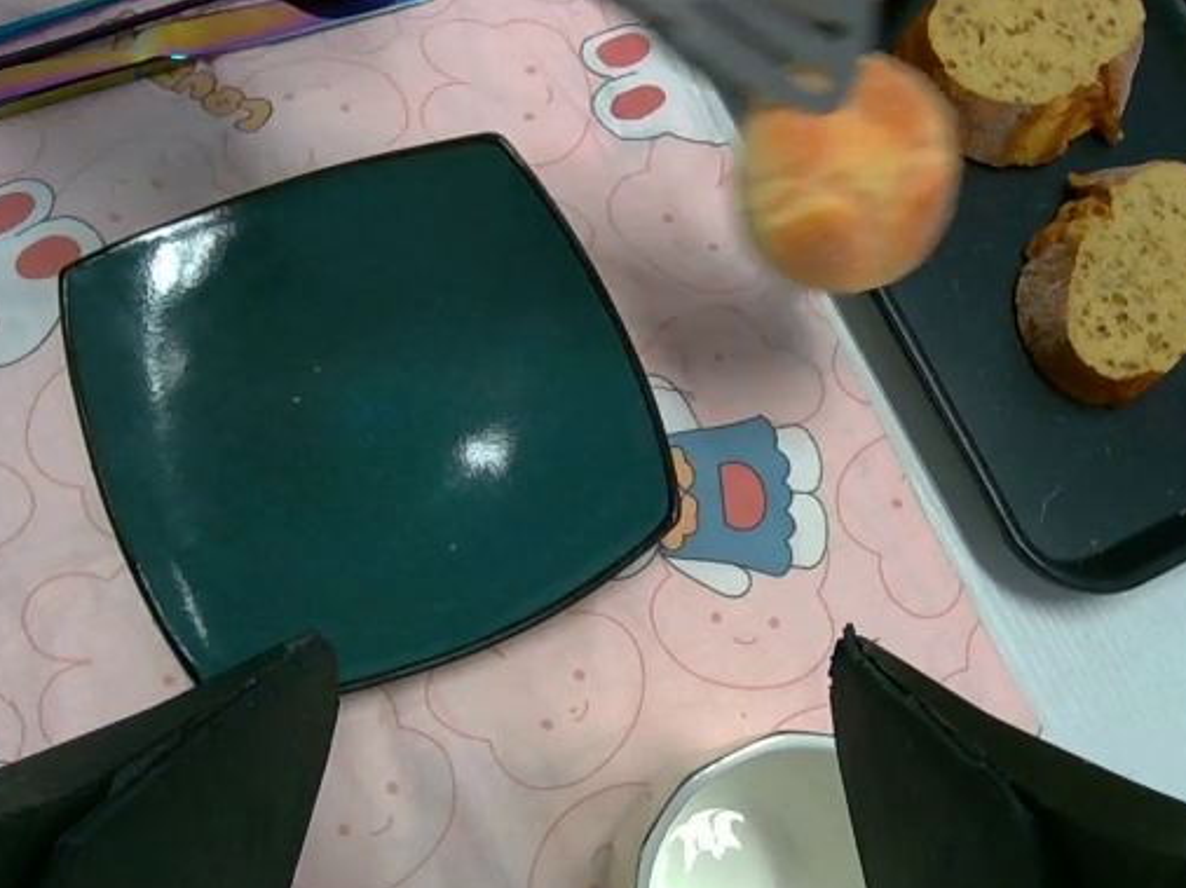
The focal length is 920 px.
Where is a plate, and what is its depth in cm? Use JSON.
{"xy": [373, 429], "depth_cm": 32.2}
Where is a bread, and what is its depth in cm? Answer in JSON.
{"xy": [1140, 265], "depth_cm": 36.2}
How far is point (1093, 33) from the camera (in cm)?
38.6
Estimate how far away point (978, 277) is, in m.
0.378
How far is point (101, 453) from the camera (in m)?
0.306
